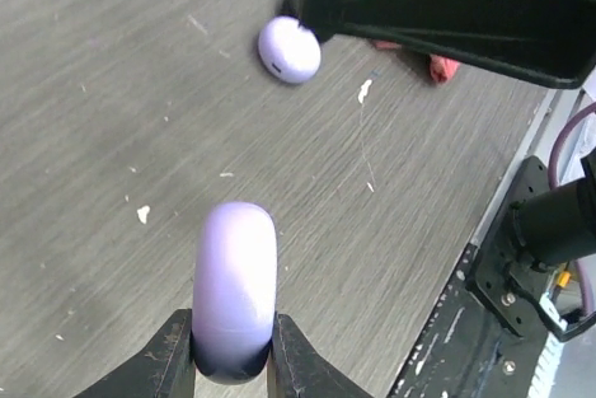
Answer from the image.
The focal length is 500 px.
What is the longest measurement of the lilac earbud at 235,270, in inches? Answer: roughly 1.7in
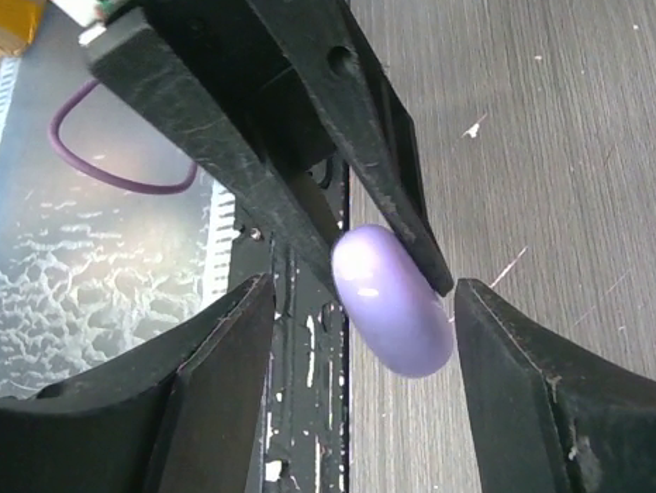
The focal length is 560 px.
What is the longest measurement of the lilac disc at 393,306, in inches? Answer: roughly 1.9in
